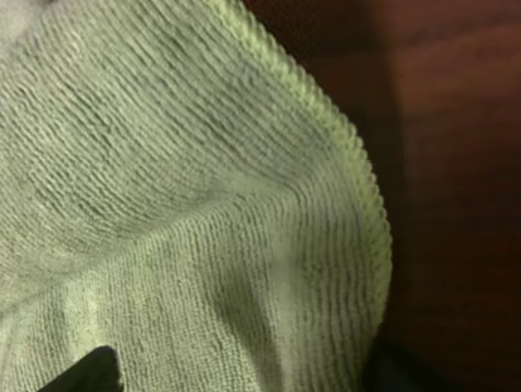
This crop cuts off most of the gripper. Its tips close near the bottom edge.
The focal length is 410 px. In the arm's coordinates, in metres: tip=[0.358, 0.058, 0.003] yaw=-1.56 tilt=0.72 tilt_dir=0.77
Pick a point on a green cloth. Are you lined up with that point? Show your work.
Green cloth: pixel (121, 201)
Spot straight below the gripper: (256, 365)
Offset right in the image: about -0.029 m
Offset up in the image: about 0.041 m
Image right, in the arm's axes = (cos(yaw), sin(yaw)) = (cos(-1.56), sin(-1.56)) = (0.011, -1.000)
Image up, in the arm's axes = (-sin(yaw), cos(yaw)) = (1.000, 0.011)
Move = offset right * image right + offset up * image up = -0.029 * (0.011, -1.000) + 0.041 * (1.000, 0.011) = (0.041, 0.029) m
New position = tip + move = (0.358, 0.058) + (0.041, 0.029) = (0.399, 0.087) m
Distance to move = sqrt(0.041^2 + 0.029^2) = 0.050 m
Lined up (within 0.02 m)? 0.050 >= 0.02, so no
